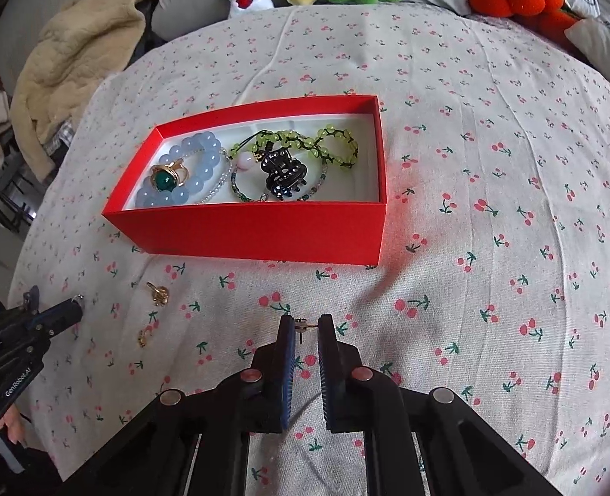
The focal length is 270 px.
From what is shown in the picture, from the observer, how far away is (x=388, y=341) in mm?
128

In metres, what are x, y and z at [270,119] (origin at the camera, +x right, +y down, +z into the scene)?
(-0.024, -0.091, 0.172)

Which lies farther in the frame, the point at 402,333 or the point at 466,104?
the point at 466,104

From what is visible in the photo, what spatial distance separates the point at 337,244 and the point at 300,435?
10.0 cm

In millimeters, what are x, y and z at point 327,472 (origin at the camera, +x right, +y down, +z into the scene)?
(10, 107, 93)

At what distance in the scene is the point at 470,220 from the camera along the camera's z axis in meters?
0.15

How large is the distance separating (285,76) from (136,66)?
46.1 centimetres

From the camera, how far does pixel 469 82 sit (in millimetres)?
222

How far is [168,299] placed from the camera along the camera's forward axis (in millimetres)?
164

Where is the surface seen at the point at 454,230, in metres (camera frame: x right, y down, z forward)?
(0.092, -0.011, 0.145)

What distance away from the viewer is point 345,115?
15.9 cm

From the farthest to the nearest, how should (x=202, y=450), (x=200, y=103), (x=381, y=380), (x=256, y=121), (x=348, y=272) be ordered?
(x=200, y=103), (x=256, y=121), (x=348, y=272), (x=381, y=380), (x=202, y=450)

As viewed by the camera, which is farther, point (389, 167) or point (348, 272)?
point (389, 167)

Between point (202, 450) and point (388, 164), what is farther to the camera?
point (388, 164)

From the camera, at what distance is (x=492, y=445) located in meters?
0.04

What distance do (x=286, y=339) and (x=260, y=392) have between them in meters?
0.03

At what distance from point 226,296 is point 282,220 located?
66mm

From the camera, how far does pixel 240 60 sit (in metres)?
0.32

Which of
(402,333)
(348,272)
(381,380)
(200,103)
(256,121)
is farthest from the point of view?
(200,103)

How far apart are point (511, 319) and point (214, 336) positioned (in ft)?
0.58

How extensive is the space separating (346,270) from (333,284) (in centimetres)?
1.1

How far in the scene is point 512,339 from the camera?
107 mm

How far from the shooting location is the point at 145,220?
142mm
